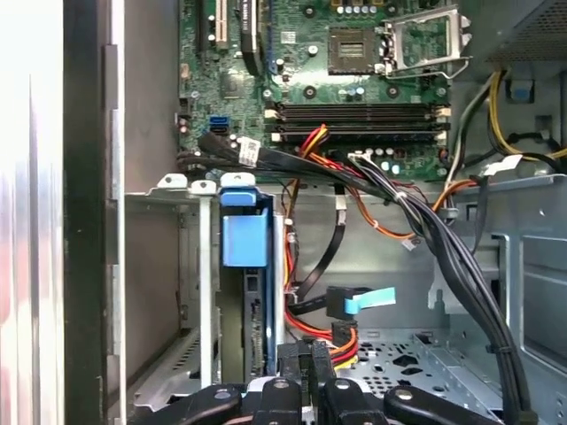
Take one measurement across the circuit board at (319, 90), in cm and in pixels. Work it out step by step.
Actual size ≈ 24.3 cm
Endpoints: (180, 90), (448, 90)
Apparent size = 448 − 180 = 268 px
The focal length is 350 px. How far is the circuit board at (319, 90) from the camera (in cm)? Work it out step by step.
Depth = focal length × actual size ÷ apparent size = 350 × 24.3 ÷ 268 = 31.7 cm
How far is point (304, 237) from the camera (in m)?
0.334
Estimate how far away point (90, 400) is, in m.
0.165
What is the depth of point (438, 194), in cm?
31.8
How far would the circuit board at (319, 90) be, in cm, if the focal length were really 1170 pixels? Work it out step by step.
Depth = focal length × actual size ÷ apparent size = 1170 × 24.3 ÷ 268 = 106.1 cm
